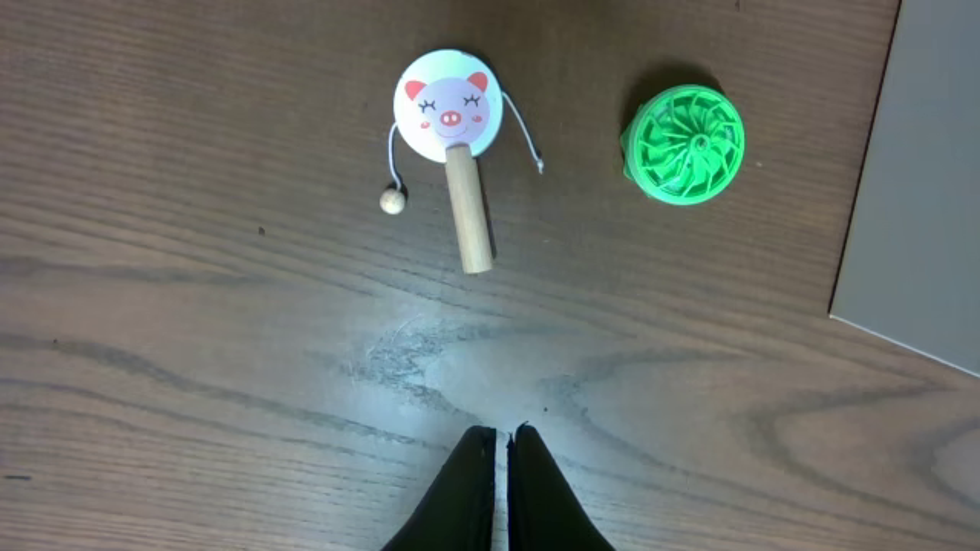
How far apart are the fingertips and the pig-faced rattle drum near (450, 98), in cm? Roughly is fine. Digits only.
17
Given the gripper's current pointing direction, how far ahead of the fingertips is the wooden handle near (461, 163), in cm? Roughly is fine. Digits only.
16
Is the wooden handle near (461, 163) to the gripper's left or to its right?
left
